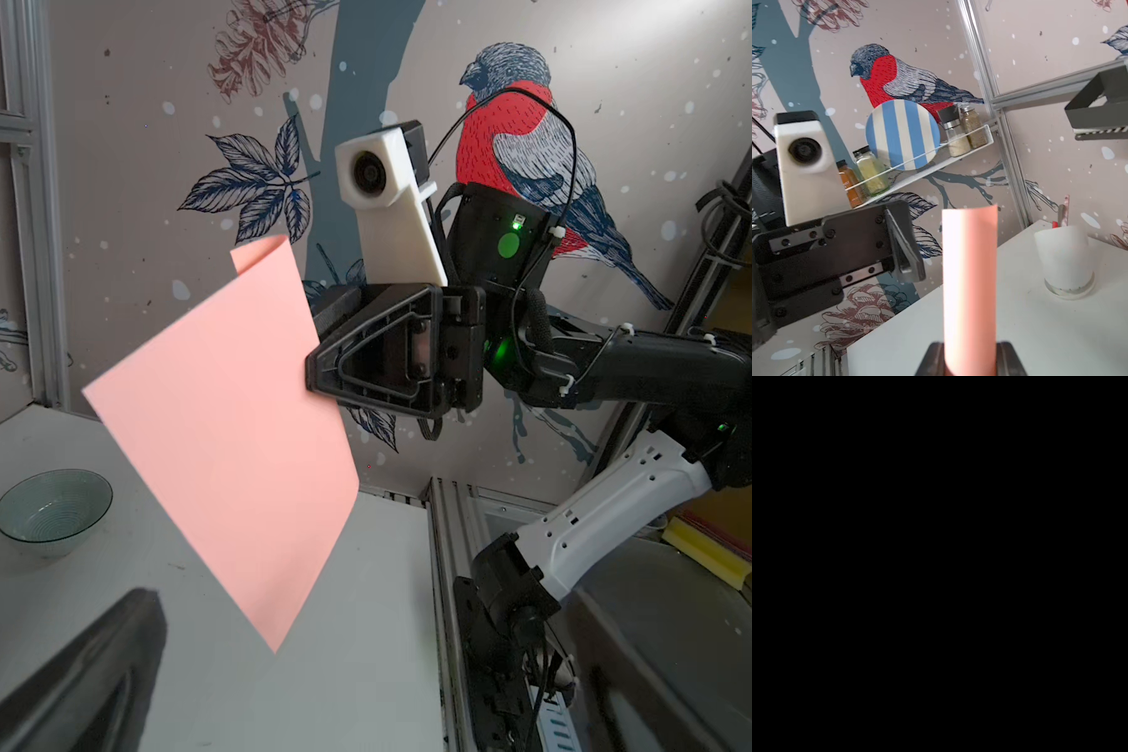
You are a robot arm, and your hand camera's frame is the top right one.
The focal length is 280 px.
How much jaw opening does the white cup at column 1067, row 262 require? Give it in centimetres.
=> Measured across, the white cup at column 1067, row 262 comes to 10.4 centimetres.
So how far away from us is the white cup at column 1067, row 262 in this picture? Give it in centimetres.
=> In camera coordinates, the white cup at column 1067, row 262 has a depth of 58.3 centimetres.
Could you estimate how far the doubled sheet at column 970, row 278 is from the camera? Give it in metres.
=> Along the camera's viewing axis, the doubled sheet at column 970, row 278 is 0.087 metres out.
